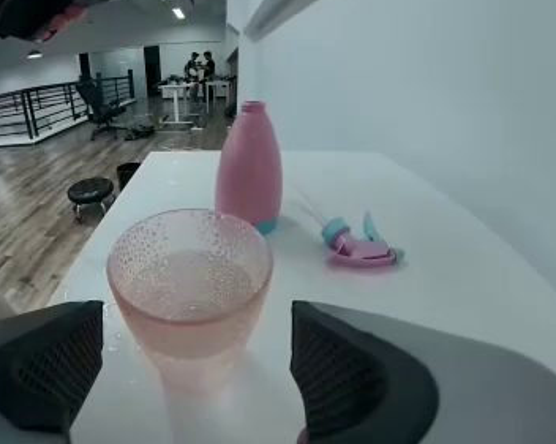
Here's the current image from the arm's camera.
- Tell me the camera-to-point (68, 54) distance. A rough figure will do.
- 2.6 metres
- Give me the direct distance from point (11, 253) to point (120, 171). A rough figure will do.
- 1.0 metres
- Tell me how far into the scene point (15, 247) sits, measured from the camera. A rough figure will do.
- 1.0 metres
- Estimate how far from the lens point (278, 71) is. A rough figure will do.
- 1.8 metres
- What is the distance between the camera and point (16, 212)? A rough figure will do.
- 1.2 metres
